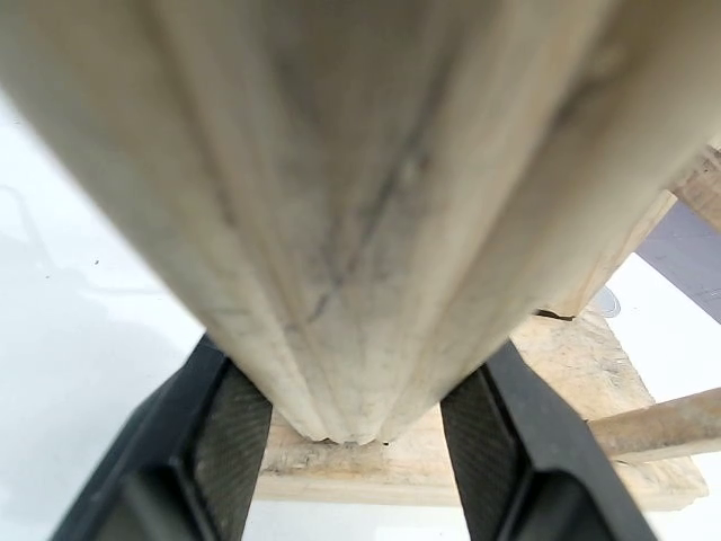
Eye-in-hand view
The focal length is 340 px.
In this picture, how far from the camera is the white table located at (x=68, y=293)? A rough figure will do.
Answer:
around 16 centimeters
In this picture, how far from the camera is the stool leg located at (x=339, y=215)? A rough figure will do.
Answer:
around 4 centimeters
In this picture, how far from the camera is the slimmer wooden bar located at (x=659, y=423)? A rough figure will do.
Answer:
around 11 centimeters
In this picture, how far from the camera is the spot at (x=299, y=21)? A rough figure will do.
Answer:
around 3 centimeters
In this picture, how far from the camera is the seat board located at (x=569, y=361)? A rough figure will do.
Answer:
around 16 centimeters
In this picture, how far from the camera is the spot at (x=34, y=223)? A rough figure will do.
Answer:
around 18 centimeters
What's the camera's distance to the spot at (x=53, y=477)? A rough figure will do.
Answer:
around 11 centimeters
